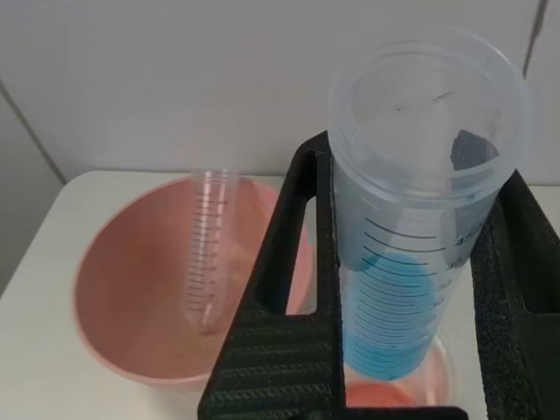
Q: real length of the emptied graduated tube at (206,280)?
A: 0.117m
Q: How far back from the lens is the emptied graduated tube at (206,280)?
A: 0.363m
